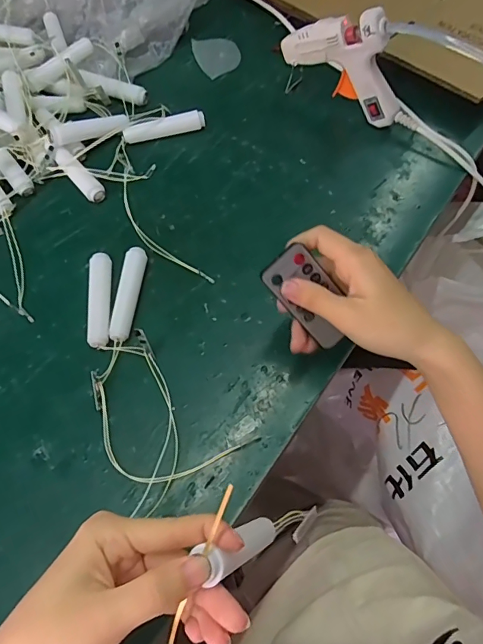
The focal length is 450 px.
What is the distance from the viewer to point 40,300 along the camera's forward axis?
0.415 meters

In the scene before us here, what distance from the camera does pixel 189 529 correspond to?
9.09 inches

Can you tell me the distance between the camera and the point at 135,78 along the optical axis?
1.801 feet

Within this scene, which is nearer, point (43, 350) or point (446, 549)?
point (43, 350)

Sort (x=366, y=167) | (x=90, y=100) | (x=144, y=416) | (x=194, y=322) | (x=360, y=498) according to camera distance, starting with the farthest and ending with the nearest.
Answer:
(x=360, y=498)
(x=90, y=100)
(x=366, y=167)
(x=194, y=322)
(x=144, y=416)

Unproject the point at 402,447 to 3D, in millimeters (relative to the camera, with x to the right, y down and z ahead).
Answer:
(230, 178, 636)

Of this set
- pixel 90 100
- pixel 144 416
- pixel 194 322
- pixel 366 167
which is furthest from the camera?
pixel 90 100

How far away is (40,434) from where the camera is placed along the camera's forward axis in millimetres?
360

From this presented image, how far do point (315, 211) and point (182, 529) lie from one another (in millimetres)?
326

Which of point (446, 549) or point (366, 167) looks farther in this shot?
point (446, 549)

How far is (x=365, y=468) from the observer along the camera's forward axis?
786 mm

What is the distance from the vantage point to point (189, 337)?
0.391 metres

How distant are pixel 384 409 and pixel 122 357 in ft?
1.432

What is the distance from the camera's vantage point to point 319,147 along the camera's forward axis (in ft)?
1.609

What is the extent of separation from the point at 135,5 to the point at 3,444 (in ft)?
1.727

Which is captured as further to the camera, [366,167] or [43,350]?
[366,167]

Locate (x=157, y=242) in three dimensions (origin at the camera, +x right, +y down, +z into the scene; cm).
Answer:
(-8.2, -7.8, 43.8)

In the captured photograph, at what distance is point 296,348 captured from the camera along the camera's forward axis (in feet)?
1.111

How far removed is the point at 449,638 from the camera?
371 millimetres

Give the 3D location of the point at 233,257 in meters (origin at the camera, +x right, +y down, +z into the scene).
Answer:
(-0.008, -0.062, 0.429)

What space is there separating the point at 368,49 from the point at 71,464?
464 mm

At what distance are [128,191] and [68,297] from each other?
134 mm

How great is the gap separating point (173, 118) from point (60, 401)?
0.324 m
